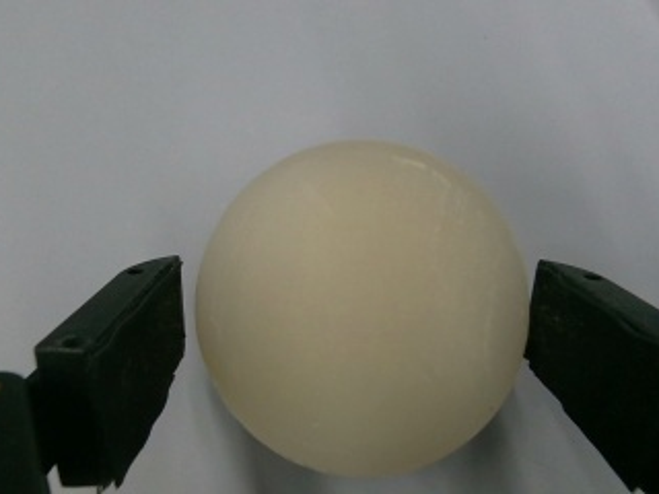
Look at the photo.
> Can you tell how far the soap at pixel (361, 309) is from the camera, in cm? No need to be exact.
8 centimetres
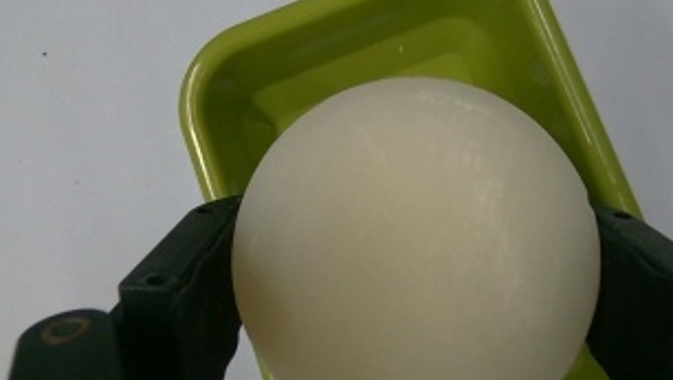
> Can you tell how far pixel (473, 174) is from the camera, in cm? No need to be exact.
7 centimetres
